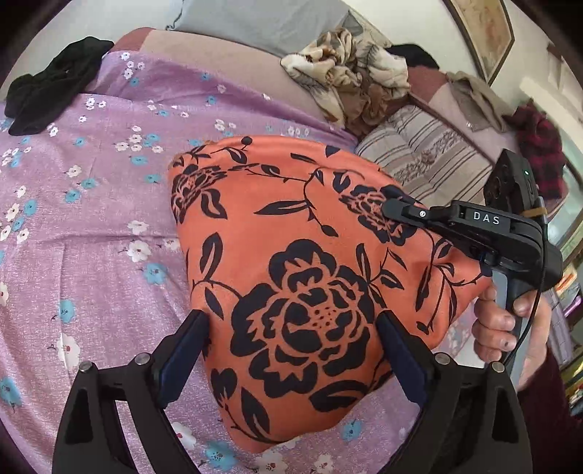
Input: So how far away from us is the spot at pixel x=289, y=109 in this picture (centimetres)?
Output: 52.4 cm.
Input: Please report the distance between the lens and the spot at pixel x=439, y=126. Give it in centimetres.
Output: 55.9 cm.
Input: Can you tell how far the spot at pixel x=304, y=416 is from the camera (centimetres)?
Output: 8.4 cm.
